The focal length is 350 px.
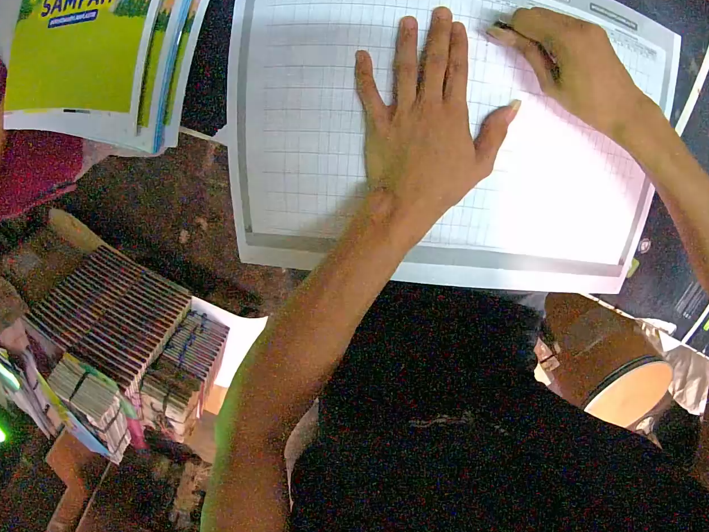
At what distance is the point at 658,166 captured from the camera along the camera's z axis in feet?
0.608

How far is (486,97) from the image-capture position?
0.255 m

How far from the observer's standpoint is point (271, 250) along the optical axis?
1.146 ft

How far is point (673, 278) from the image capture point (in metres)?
0.314

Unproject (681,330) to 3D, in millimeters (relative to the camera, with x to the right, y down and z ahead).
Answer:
(510, 111, 356)

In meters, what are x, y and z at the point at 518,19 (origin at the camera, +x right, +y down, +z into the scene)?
(0.112, -0.182, 0.185)

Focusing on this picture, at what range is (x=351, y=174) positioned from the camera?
0.297 metres

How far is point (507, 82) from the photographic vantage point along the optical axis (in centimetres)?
24.6

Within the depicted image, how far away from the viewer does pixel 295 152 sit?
11.55 inches

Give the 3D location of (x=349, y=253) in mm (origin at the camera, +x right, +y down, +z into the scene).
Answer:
(-4, -10, 268)

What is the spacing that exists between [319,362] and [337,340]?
0.023 meters

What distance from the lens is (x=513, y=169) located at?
0.931 feet

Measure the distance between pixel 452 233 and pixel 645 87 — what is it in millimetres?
261

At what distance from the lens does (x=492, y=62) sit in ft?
0.782
